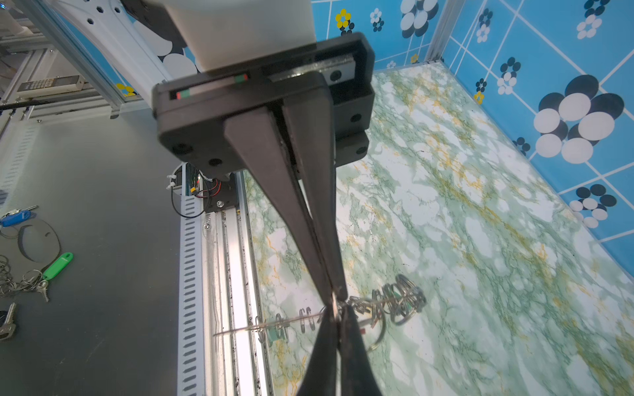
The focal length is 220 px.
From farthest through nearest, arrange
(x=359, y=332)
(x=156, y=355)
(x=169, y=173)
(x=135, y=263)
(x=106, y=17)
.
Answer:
1. (x=169, y=173)
2. (x=135, y=263)
3. (x=156, y=355)
4. (x=106, y=17)
5. (x=359, y=332)

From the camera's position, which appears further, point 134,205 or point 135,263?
point 134,205

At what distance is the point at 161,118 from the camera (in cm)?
8.5

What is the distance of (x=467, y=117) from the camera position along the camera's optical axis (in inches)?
25.61

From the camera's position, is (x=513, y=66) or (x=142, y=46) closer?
(x=142, y=46)

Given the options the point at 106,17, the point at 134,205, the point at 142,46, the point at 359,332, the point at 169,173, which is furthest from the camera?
the point at 169,173

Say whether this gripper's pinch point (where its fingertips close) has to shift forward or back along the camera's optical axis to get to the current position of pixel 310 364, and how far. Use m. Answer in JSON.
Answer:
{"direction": "back", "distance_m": 0.031}

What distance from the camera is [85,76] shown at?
1.763 feet

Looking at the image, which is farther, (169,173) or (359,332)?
(169,173)

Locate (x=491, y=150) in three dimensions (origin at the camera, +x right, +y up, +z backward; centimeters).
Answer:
(41.3, 10.2, -59.3)

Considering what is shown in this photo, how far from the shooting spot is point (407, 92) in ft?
2.276

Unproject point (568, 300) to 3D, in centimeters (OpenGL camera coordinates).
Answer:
(44.1, -19.4, -42.0)

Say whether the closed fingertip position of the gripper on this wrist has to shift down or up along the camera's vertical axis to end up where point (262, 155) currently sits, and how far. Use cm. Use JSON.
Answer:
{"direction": "up", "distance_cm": 6.4}

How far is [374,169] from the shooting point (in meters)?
0.546

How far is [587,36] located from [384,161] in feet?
1.532

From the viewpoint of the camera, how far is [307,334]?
377 millimetres

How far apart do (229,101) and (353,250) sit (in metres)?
0.397

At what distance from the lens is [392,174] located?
0.541 meters

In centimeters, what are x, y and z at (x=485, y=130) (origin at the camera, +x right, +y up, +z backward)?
(42.1, 16.3, -62.8)

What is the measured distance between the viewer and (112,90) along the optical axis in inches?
23.15

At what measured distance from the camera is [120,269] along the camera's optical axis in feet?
1.349

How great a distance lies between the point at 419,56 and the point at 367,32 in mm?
252

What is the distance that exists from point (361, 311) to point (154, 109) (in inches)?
15.82

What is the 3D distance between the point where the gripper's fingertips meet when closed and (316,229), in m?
0.037

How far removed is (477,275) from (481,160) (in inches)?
11.29

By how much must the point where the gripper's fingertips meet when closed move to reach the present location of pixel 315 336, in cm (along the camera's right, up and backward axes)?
(-3.3, -18.0, -28.2)

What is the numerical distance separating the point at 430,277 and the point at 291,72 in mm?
440
